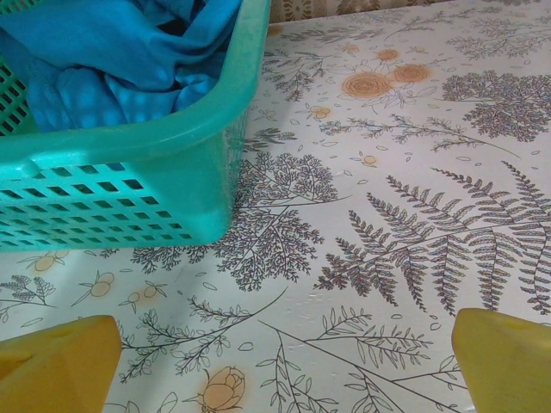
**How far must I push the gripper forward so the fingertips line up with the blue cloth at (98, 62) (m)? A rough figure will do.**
0.13 metres forward.

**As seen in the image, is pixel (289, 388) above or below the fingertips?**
In the image, pixel (289, 388) is below the fingertips.

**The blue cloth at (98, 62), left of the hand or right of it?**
The answer is left.

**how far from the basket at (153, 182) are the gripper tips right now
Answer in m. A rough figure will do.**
I estimate 0.07 metres.

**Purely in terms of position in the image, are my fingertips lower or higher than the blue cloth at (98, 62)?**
In the image, the fingertips appear lower than the blue cloth at (98, 62).

